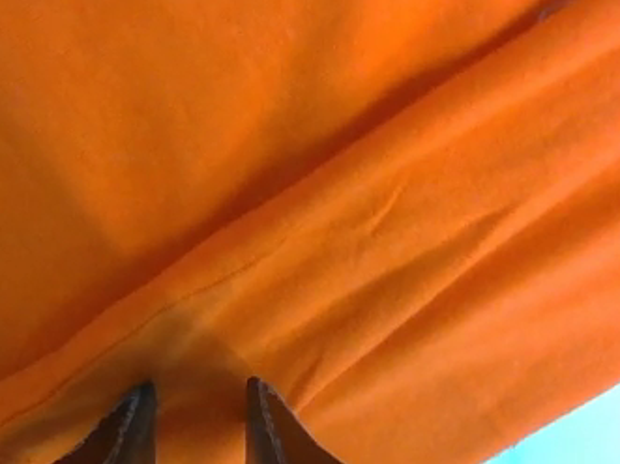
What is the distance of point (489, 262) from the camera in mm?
157

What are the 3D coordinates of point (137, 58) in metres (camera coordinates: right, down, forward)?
(-0.027, -0.027, 0.115)

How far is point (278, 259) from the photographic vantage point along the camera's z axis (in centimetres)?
13.7

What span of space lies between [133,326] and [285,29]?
2.30 inches

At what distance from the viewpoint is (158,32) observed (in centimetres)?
11.4

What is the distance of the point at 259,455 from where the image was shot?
0.411 feet

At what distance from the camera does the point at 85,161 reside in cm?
11.9

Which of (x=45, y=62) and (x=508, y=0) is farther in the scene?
(x=508, y=0)

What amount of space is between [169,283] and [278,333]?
0.085 feet

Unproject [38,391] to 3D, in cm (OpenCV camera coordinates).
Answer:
(-5.1, 3.0, 13.2)

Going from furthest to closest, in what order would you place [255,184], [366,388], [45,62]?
[366,388] > [255,184] > [45,62]

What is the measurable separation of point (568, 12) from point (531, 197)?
0.110ft

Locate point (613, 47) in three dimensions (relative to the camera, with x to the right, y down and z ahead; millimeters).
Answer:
(53, -32, 143)

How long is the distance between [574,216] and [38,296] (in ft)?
0.356

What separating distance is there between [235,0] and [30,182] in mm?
44

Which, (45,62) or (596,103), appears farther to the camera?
(596,103)

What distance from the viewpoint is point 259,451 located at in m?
0.125

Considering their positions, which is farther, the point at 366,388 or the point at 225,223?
the point at 366,388

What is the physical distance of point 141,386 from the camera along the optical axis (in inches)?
5.35

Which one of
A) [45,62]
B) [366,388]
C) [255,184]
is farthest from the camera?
[366,388]

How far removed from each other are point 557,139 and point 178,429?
9.4 cm

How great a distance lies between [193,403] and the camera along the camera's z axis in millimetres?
149

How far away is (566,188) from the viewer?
15.5cm
